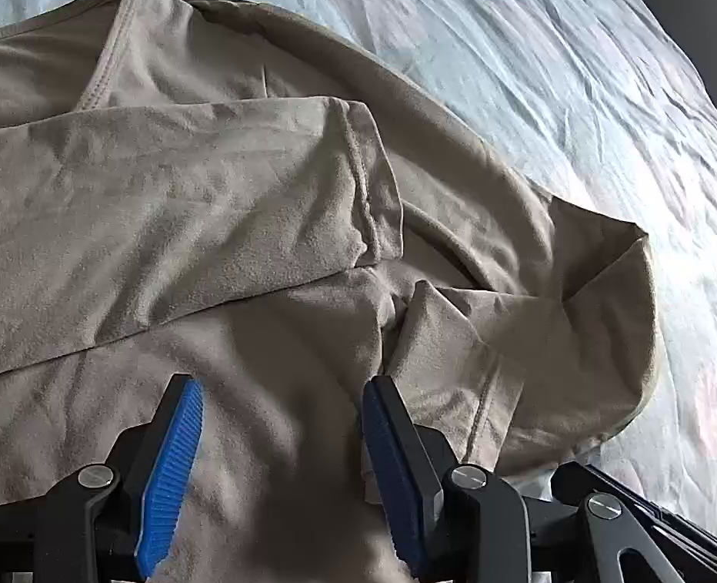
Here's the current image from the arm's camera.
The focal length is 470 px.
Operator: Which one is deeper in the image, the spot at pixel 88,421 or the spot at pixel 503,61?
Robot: the spot at pixel 503,61
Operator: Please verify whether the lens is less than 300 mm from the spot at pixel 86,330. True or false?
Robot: true
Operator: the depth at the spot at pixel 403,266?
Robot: 200 mm
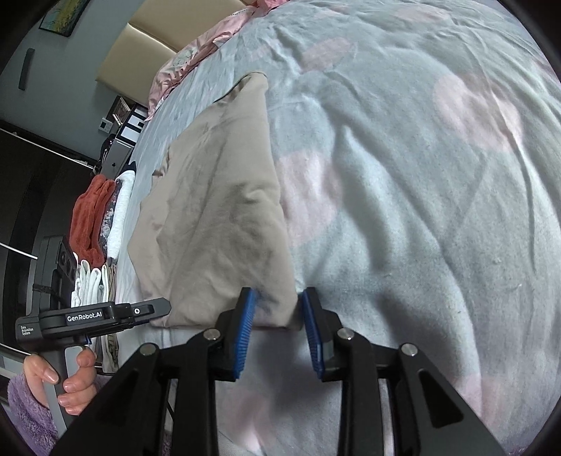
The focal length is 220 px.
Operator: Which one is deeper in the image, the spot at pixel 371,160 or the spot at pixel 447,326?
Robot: the spot at pixel 371,160
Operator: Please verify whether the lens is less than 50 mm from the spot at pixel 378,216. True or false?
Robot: false
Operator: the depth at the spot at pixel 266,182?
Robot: 141 mm
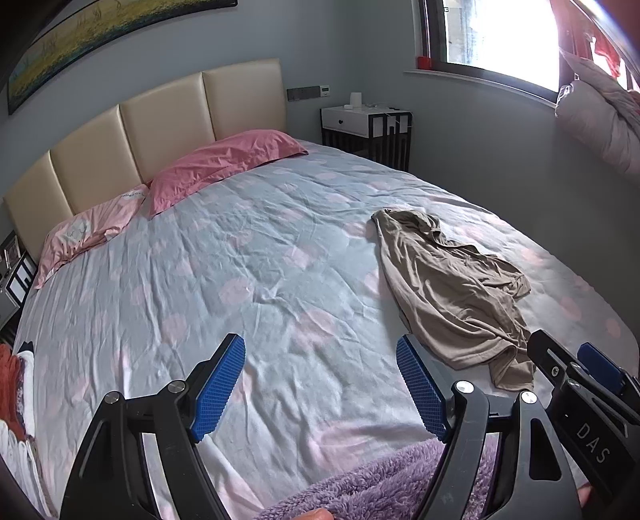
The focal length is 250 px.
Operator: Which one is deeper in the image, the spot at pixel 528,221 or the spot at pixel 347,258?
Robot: the spot at pixel 528,221
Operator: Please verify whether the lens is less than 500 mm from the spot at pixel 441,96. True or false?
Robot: false
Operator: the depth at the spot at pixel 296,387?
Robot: 314 mm
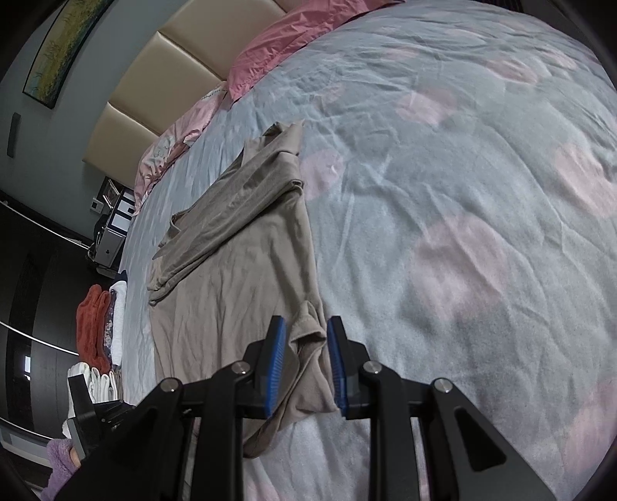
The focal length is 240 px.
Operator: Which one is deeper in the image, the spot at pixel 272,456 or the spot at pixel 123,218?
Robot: the spot at pixel 123,218
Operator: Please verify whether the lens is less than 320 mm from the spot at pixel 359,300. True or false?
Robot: true
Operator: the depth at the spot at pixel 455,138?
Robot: 161 mm
